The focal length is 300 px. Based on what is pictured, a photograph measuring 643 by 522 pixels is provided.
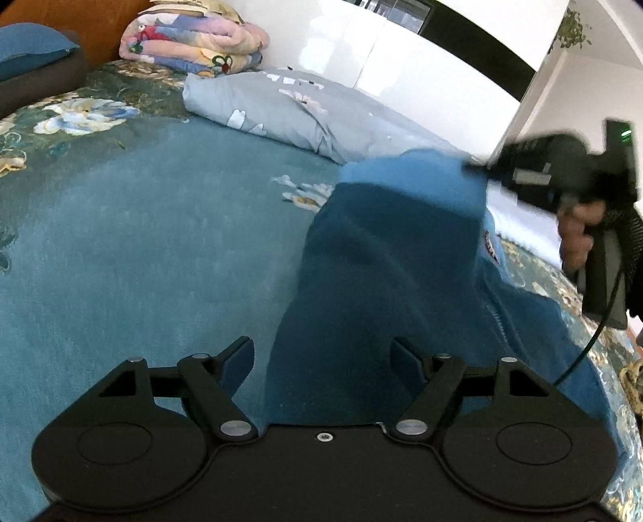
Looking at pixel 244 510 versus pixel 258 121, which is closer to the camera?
pixel 244 510

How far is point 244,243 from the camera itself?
0.787 ft

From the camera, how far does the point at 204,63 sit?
2.276ft

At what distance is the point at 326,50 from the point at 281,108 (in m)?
1.316

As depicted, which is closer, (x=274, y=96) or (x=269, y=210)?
(x=269, y=210)

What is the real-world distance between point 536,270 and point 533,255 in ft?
0.308

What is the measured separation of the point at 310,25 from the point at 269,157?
1.460 metres

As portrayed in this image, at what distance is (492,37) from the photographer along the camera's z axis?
1.210 metres

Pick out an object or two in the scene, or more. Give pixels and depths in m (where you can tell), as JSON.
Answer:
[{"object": "folded multicoloured blanket", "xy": [193, 43], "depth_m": 0.648}, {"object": "grey quilt", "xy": [289, 112], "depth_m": 0.447}, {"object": "blue pillow", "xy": [31, 52]}, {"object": "black cable", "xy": [594, 337]}, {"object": "orange-brown headboard", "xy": [100, 24]}, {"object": "blue fleece jacket", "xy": [385, 281]}]

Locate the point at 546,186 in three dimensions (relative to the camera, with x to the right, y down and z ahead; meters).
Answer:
(0.168, -0.062, 0.178)

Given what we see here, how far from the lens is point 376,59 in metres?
1.386

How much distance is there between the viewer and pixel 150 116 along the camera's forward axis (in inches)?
14.85

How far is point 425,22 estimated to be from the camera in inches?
47.92

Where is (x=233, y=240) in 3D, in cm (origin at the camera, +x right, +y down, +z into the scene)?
(-7.6, -2.2, 23.7)

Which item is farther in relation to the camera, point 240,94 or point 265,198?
point 240,94

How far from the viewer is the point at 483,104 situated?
150.4 cm

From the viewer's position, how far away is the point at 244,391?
0.141 m

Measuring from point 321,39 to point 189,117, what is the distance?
1.371 m
